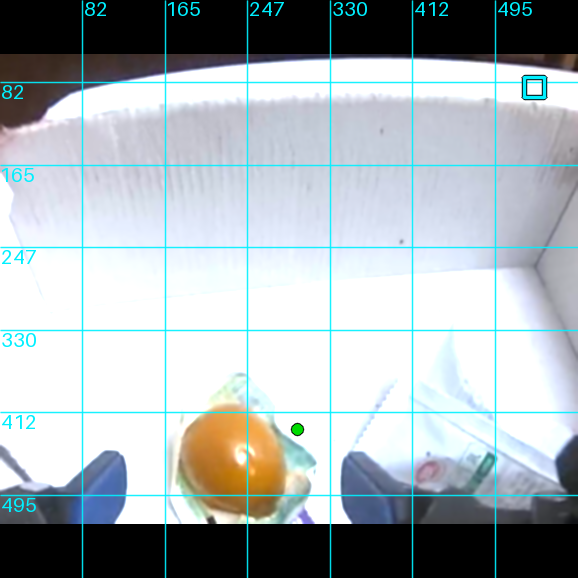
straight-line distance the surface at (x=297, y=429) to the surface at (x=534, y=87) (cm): 39.9
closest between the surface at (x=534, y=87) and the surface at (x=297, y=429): surface at (x=297, y=429)
